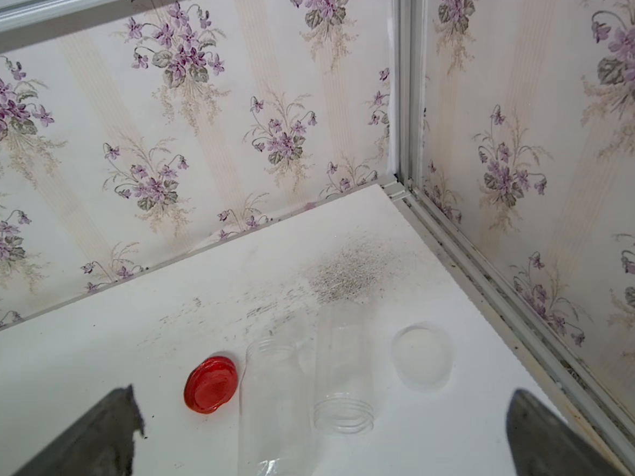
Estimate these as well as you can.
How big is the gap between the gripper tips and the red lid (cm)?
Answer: 41.1 centimetres
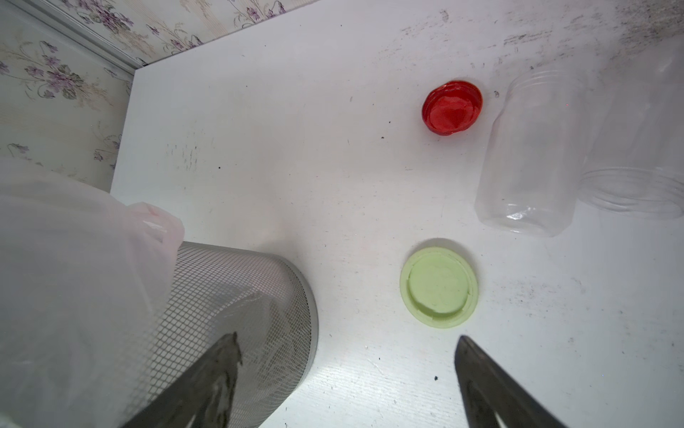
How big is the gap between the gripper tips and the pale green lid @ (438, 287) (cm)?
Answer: 19.9 centimetres
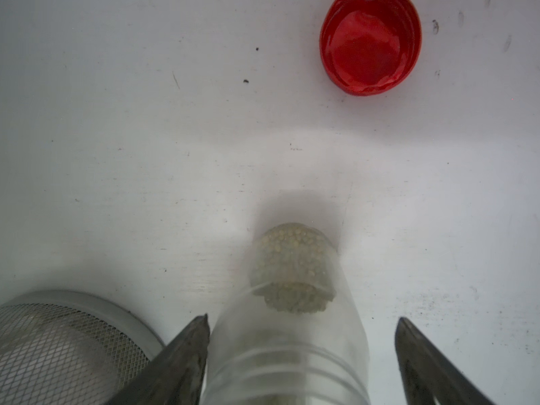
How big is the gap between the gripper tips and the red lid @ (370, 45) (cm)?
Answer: 17.0 centimetres
